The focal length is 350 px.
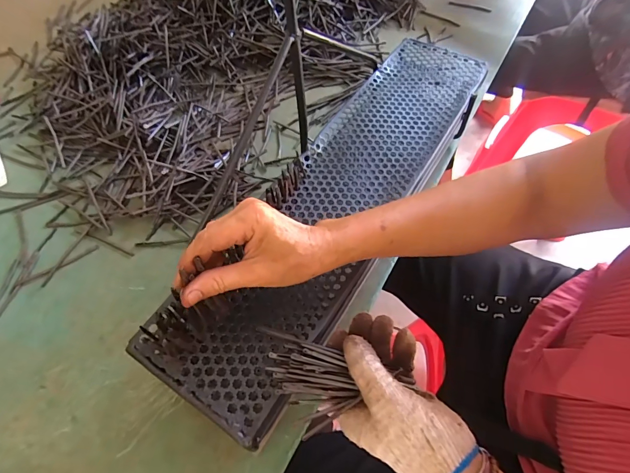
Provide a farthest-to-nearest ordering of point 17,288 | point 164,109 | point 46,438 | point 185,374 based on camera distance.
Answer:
point 164,109 → point 17,288 → point 46,438 → point 185,374

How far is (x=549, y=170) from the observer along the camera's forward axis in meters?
0.312

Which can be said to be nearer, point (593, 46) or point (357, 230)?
point (357, 230)

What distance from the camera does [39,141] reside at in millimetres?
573

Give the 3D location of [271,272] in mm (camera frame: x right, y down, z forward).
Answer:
(-34, 28, 277)

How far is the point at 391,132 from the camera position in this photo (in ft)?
1.555

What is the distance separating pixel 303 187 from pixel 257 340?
0.185 meters

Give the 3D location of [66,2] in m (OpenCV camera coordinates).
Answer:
(-0.562, -0.529, 0.800)

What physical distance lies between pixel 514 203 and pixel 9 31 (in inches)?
38.83

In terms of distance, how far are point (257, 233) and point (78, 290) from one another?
1.033ft

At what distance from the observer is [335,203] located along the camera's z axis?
41.0 cm

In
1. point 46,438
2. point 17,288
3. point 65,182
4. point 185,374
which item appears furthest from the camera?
point 65,182

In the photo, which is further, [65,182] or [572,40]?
[572,40]

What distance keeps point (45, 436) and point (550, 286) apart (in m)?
0.600

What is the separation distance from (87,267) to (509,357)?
533 millimetres

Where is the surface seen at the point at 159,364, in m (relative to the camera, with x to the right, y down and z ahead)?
(-0.136, 0.112, 0.311)

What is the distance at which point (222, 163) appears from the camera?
525mm

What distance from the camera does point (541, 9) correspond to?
1.000 metres

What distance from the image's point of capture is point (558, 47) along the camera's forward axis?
2.694 ft

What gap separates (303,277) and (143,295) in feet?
0.821

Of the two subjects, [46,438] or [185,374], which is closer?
[185,374]

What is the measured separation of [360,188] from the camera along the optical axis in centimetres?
42.5

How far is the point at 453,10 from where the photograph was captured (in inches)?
32.54
